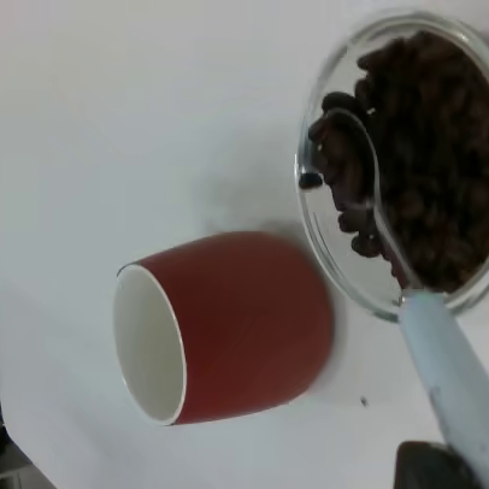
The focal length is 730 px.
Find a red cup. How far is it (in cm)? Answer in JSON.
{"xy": [223, 316], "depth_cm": 32.6}
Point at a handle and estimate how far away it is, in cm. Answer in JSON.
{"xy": [479, 428], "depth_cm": 11.6}
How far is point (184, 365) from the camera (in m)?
0.32
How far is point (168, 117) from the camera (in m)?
0.46
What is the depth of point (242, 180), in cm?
40.8
